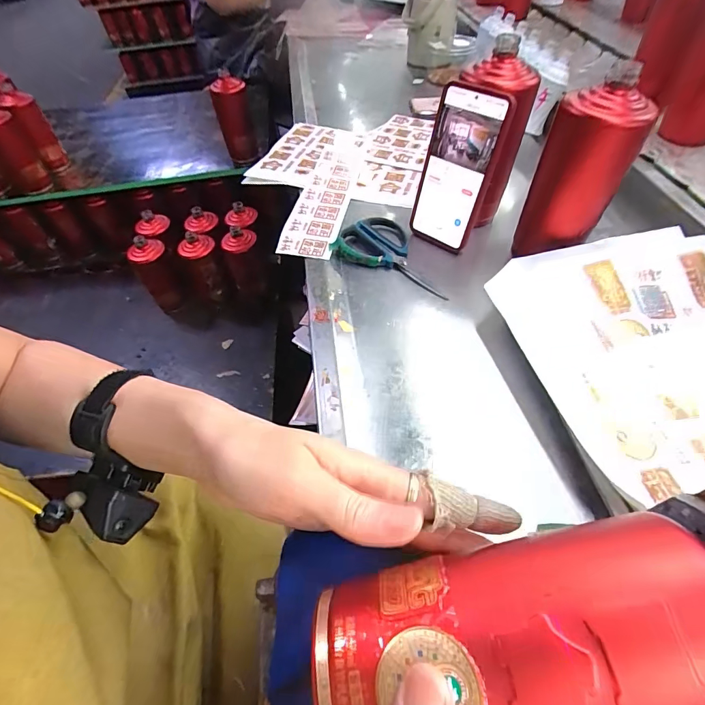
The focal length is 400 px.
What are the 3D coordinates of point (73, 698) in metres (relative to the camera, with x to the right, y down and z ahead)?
(-0.113, 0.140, 0.161)

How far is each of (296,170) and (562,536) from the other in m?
0.608

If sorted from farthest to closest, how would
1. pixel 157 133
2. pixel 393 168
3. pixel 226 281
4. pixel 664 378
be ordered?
pixel 157 133 > pixel 226 281 > pixel 393 168 > pixel 664 378

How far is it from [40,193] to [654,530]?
4.572 ft

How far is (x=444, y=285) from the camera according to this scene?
1.523 ft

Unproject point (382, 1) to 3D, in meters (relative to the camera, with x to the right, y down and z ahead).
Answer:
(0.098, -1.161, 1.312)

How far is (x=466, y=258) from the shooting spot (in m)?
0.505

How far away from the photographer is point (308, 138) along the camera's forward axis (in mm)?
699

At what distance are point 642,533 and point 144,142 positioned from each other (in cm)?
155.9

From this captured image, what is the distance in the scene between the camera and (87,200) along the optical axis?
106.7cm

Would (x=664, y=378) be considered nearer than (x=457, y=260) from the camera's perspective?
Yes

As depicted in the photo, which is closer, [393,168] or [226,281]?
[393,168]

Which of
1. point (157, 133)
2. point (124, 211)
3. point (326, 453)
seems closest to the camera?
point (326, 453)

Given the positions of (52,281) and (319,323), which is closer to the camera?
(319,323)

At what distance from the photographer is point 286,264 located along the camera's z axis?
3.597ft

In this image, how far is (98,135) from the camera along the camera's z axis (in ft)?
4.269

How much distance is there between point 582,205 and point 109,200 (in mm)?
1142

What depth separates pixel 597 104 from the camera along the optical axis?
37.1 cm

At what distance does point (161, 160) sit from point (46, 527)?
51.58 inches

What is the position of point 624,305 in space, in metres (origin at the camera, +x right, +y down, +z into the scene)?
(0.282, -0.049, 0.413)

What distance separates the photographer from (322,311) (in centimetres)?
43.6

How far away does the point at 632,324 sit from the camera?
40.4cm

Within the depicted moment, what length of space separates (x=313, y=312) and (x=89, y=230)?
3.309 feet
